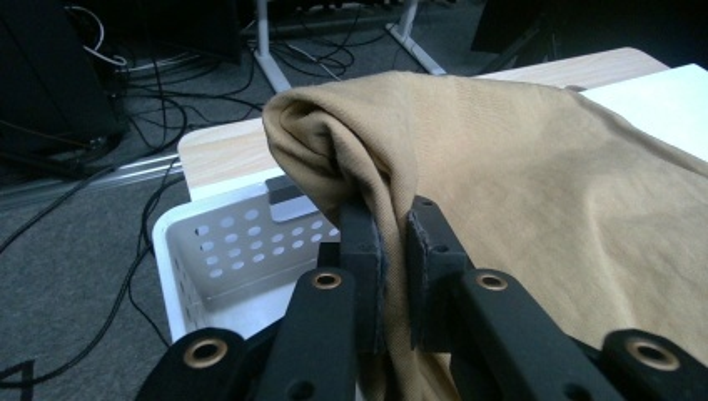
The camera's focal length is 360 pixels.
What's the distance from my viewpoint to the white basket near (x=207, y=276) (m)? 0.24 metres
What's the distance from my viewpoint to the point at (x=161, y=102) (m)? 1.37 metres
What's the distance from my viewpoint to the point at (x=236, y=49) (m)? 1.33 metres
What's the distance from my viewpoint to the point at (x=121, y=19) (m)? 1.33 metres
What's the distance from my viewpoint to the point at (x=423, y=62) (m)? 1.73 metres
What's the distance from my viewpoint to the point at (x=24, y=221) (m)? 1.04 metres
